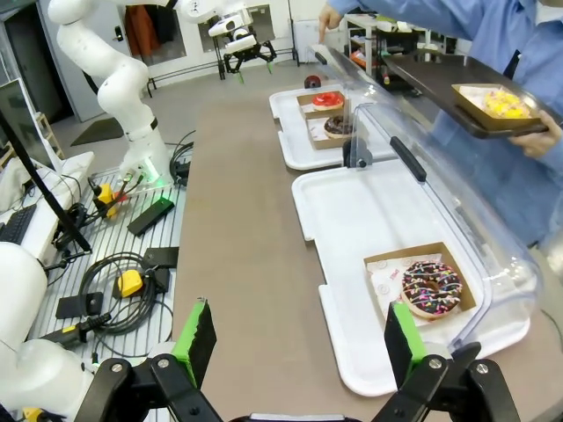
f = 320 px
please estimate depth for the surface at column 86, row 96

361.0 centimetres, roughly.

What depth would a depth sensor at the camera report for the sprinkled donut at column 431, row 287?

Close to 42.0 centimetres.

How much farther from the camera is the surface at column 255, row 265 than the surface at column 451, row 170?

Estimated 15.6 centimetres.

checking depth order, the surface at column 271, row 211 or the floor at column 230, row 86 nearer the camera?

Should be the surface at column 271, row 211.

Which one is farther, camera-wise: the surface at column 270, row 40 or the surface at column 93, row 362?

The surface at column 270, row 40, it's more distant.

